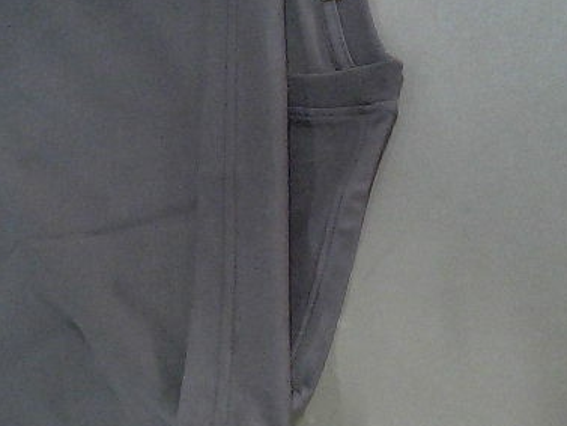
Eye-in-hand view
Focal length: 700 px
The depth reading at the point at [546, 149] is 11 inches.
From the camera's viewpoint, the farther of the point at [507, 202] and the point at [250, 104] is the point at [250, 104].
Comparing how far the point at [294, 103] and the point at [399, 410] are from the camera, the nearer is the point at [399, 410].
